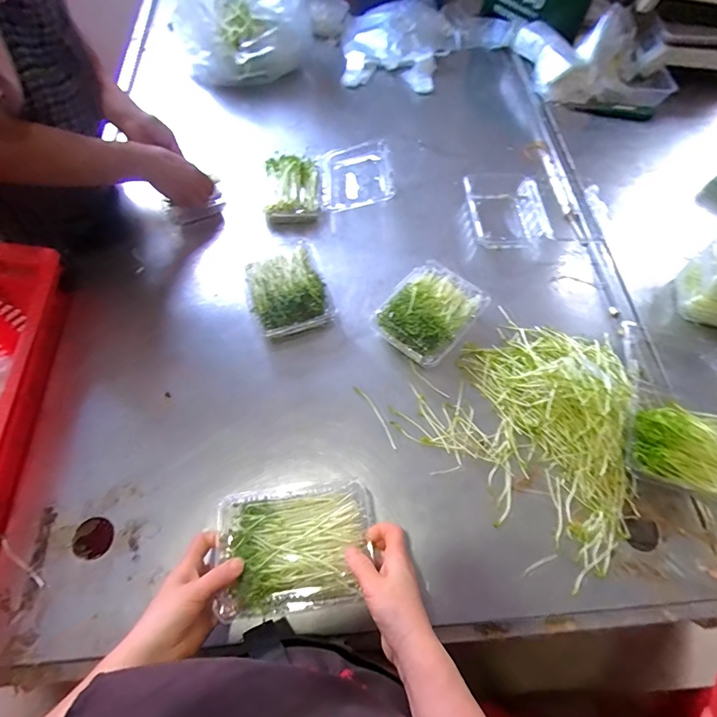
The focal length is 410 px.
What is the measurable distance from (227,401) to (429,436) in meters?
0.310

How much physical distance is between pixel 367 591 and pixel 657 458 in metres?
0.426

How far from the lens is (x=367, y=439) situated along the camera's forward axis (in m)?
0.599

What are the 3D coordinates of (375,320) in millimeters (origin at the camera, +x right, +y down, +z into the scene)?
(27, -60, 649)

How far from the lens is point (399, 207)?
82.4 cm

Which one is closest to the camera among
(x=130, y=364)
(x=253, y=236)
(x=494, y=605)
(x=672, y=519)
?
(x=494, y=605)

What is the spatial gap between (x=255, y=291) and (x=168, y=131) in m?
0.356

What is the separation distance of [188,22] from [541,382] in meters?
1.101

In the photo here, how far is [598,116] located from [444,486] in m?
0.971

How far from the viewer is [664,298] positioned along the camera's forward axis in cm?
71.2

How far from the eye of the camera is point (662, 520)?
1.876 ft

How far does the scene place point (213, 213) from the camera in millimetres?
800

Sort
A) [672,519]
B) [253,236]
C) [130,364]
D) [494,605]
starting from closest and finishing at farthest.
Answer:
[494,605] < [672,519] < [130,364] < [253,236]

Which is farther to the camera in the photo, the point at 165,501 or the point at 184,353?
the point at 184,353

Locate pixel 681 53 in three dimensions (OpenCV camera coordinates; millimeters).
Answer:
(752, -710, 950)

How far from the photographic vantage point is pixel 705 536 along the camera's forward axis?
55.8cm

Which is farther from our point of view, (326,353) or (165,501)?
(326,353)

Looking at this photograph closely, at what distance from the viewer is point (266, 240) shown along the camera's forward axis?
36.40 inches

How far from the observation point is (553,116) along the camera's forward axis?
939 millimetres

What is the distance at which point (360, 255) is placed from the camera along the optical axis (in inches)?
30.20

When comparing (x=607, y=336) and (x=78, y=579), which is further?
(x=607, y=336)

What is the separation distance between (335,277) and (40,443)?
1.729 ft

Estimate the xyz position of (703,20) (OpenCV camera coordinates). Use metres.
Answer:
(0.799, -0.783, 0.946)
